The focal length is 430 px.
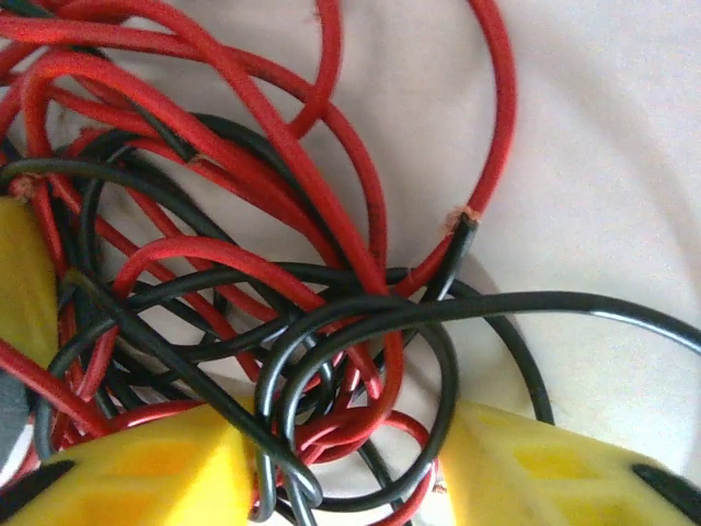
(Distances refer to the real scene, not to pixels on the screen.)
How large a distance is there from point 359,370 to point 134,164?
71 millimetres

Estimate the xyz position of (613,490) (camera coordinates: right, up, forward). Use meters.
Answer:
(0.036, -0.031, 0.058)

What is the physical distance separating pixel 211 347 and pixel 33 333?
3.8 cm

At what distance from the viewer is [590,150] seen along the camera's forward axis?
7.5 centimetres

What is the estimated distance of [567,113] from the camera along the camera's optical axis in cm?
7.5

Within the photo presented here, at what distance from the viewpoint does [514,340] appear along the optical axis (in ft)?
0.29

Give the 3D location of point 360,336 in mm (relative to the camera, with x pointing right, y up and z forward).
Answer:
(2, -13, 75)

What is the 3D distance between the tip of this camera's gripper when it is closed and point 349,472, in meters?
0.03

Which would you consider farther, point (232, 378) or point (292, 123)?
point (232, 378)

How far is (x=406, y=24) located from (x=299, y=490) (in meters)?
0.09

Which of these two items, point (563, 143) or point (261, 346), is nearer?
point (563, 143)

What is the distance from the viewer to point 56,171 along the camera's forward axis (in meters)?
0.09

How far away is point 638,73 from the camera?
7.0 cm

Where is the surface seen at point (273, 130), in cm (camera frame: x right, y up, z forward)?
(-1.3, 2.3, 7.4)

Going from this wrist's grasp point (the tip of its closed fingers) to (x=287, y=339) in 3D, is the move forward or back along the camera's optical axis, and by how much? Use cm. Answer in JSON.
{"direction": "back", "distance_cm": 1.8}

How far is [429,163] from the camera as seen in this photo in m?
0.08

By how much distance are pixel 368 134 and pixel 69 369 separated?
3.41 inches

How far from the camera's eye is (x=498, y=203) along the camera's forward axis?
0.08m

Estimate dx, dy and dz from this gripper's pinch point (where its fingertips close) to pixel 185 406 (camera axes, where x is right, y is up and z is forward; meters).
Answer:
(-0.039, 0.000, 0.006)

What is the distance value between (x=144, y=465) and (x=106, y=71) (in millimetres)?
69

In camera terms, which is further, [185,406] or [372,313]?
[185,406]

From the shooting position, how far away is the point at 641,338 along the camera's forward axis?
0.276 feet

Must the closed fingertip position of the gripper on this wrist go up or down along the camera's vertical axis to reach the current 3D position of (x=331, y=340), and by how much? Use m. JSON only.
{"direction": "up", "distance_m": 0.020}

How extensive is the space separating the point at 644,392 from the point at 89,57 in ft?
0.42

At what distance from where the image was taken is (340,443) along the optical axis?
93mm
